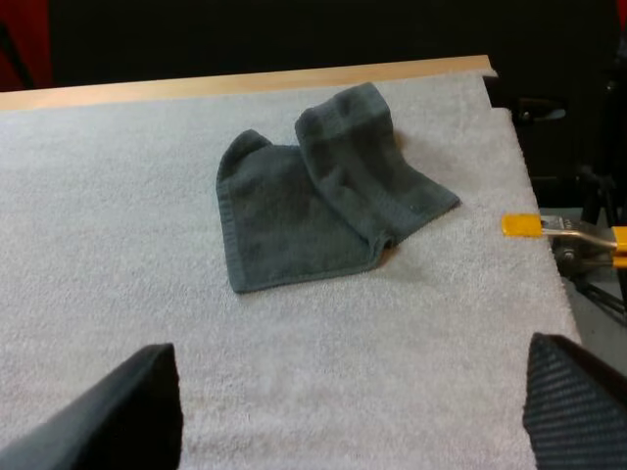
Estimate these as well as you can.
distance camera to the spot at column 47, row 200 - 67.4 cm
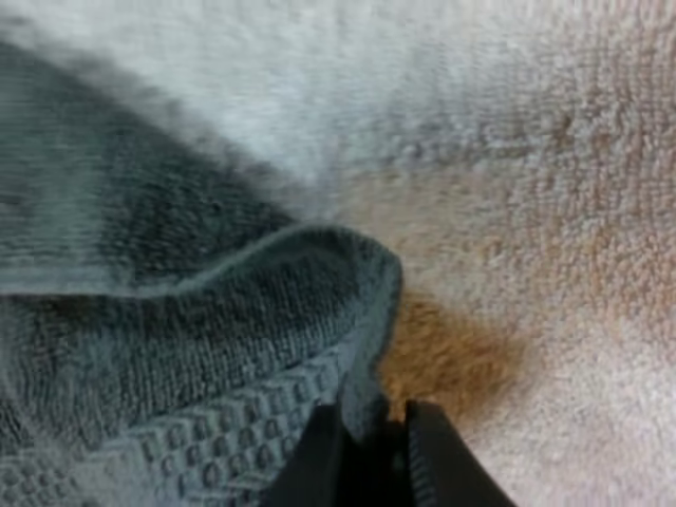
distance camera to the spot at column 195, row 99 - 17.6 cm
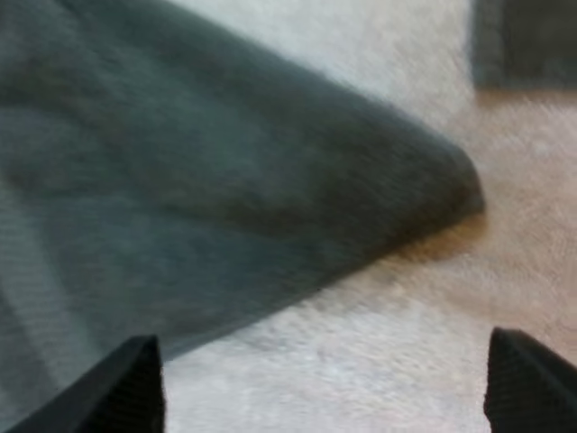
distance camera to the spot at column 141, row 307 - 28.5 cm
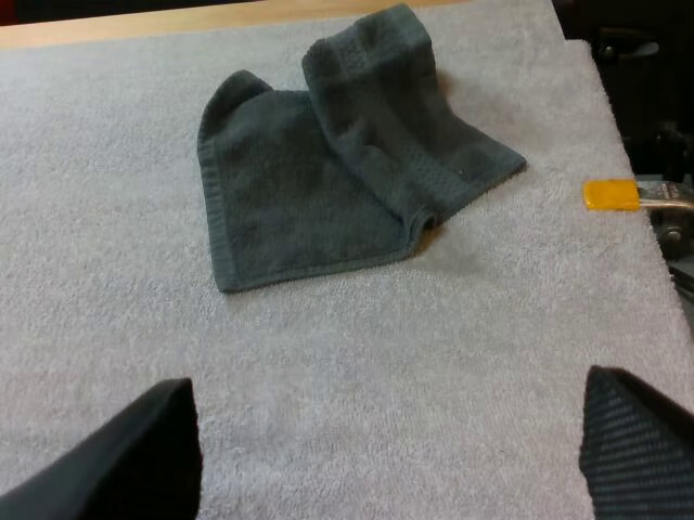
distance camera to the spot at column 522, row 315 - 39.2 cm
